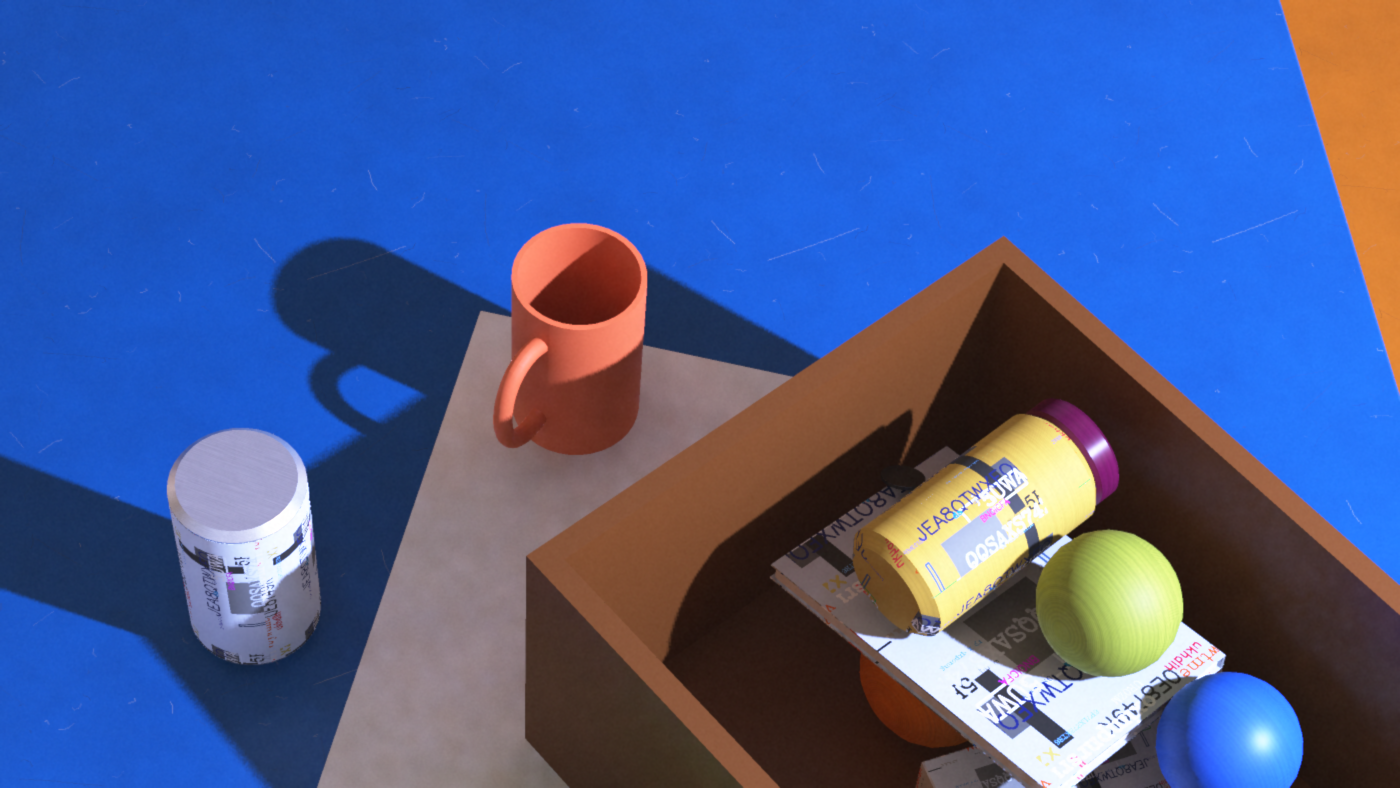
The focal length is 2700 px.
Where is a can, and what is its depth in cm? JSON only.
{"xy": [245, 545], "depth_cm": 126.7}
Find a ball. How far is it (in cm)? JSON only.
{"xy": [1229, 735], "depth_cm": 121.7}
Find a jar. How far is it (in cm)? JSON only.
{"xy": [984, 516], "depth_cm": 125.0}
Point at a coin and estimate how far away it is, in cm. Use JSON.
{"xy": [902, 477], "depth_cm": 134.6}
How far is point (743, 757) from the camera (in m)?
1.154
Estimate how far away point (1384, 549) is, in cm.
144.1
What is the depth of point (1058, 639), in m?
1.242
